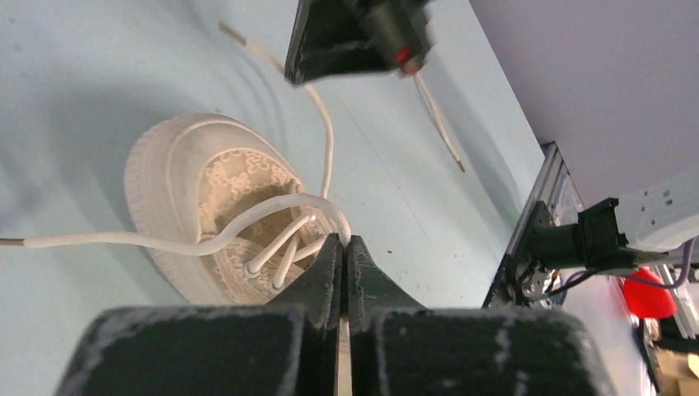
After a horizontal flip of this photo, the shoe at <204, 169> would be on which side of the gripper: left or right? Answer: right
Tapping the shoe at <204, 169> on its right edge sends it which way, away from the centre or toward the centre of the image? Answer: away from the centre
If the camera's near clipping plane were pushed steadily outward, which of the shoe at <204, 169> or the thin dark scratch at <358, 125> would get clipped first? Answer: the shoe
